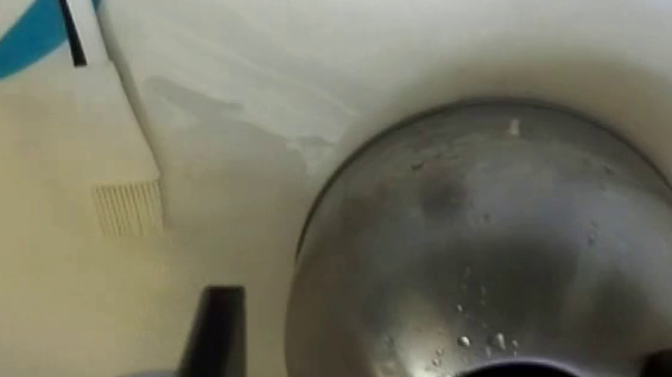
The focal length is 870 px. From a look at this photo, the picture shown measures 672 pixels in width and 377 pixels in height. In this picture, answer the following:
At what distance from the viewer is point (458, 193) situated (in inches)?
12.89

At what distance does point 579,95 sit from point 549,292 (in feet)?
0.389

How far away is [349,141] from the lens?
1.336 ft

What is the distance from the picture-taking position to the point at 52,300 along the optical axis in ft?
1.480

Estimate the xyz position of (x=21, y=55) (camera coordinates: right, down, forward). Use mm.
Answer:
(-145, -62, 402)

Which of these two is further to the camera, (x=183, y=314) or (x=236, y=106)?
(x=183, y=314)

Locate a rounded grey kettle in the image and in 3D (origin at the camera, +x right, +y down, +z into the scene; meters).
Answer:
(495, 263), at (0.057, 0.027, 0.312)

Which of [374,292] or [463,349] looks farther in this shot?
[374,292]

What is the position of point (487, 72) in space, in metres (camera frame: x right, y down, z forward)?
(0.067, -0.051, 0.390)

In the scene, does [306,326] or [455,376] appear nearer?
[455,376]

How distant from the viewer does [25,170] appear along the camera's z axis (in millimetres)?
425

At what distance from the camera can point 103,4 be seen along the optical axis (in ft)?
1.285

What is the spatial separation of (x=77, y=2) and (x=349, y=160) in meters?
0.142

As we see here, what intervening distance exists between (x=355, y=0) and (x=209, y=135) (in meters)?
0.093

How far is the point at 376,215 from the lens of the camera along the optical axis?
0.340m

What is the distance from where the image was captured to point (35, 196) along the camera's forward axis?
1.410 ft

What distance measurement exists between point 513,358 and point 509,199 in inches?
2.37

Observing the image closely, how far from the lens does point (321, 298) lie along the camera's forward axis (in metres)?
0.342
